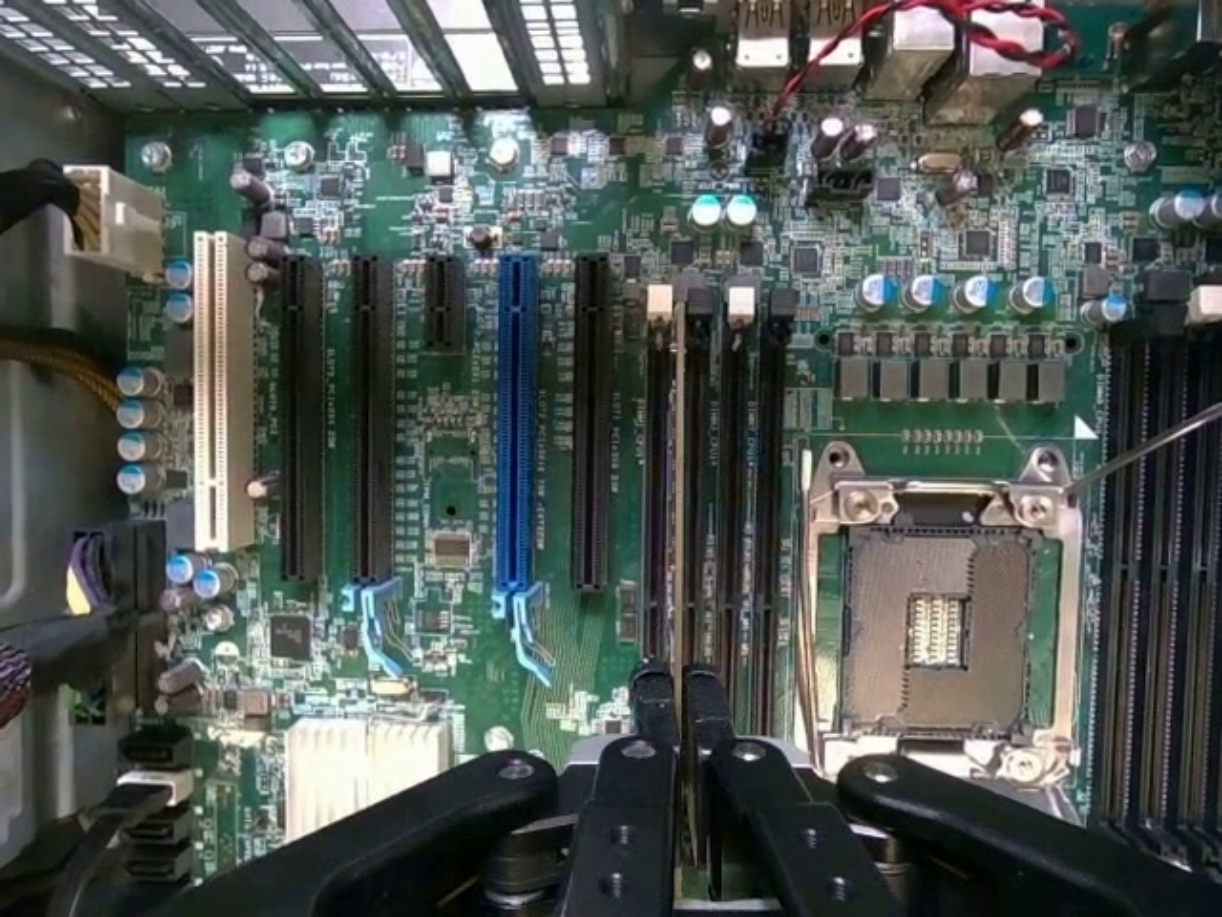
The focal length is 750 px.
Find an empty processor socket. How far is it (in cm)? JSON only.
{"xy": [936, 631], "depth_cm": 20.5}
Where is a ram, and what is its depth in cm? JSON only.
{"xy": [682, 495], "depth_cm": 20.3}
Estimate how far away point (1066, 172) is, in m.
0.199
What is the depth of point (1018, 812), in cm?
9.1
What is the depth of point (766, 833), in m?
0.085
